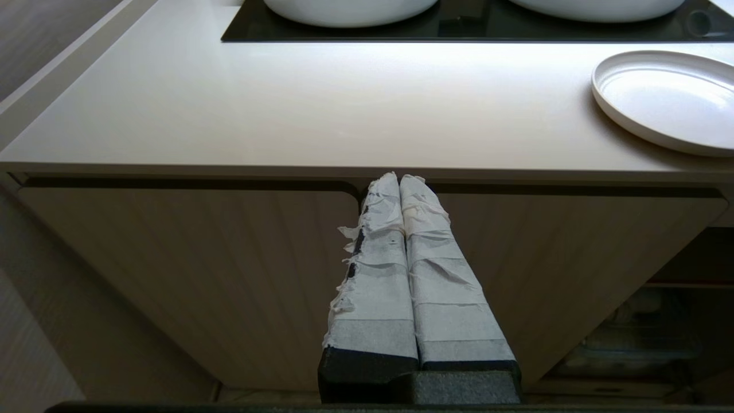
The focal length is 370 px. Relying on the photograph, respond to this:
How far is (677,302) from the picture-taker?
971 millimetres

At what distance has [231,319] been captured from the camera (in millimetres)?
700

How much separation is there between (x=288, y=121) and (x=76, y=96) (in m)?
0.293

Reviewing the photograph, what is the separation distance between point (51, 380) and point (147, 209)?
347 millimetres

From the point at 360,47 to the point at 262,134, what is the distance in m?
0.230

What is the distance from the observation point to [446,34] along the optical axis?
1.920 feet

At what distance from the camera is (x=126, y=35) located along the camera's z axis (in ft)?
1.937

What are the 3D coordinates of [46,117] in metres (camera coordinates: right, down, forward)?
(-0.396, -0.115, 0.455)

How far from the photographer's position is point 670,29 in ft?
1.936

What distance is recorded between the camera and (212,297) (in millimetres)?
631

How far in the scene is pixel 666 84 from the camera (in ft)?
1.591

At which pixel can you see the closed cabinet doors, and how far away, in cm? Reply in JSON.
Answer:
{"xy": [172, 276], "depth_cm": 58.1}

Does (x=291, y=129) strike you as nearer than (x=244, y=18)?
Yes

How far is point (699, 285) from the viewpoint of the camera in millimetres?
779

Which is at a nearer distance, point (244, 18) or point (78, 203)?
point (78, 203)

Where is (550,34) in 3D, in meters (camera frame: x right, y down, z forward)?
(0.287, -0.277, 0.582)

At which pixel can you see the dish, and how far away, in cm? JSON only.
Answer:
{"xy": [666, 98], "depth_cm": 46.6}

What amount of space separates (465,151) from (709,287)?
2.452 feet

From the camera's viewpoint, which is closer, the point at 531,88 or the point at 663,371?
the point at 531,88
